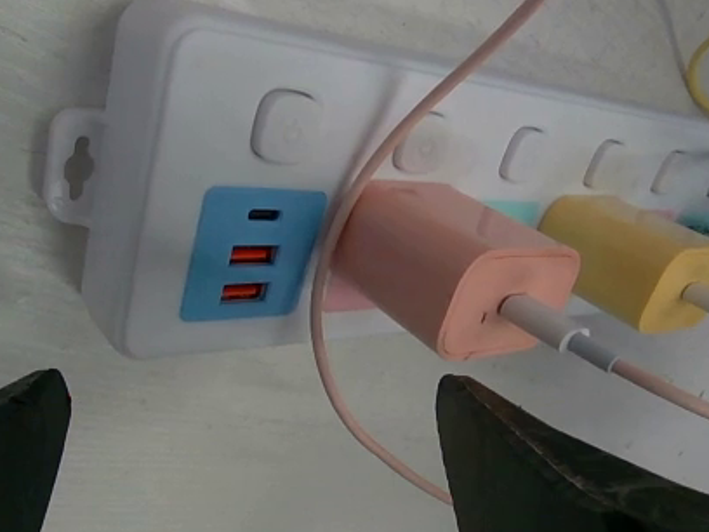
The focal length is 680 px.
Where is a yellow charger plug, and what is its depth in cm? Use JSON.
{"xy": [640, 258], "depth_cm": 19.2}
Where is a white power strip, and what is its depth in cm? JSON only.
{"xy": [226, 101], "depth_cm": 13.8}
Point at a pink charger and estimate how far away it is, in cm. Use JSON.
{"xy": [435, 258], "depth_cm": 14.4}
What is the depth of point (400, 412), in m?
0.283
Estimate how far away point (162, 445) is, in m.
0.221
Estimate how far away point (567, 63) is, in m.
0.229
